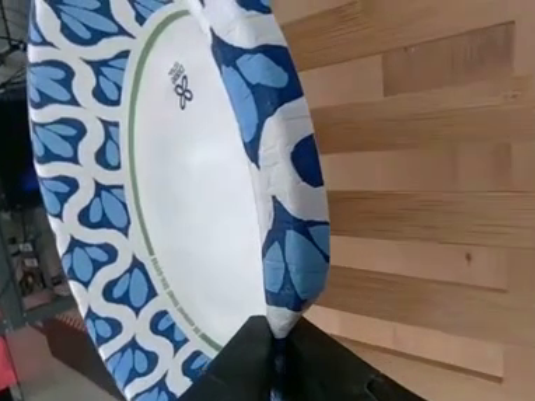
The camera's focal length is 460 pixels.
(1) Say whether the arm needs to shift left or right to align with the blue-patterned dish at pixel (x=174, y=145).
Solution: left
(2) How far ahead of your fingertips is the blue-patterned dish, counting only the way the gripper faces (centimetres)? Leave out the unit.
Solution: 10.0
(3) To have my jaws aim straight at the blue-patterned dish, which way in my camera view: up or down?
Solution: up
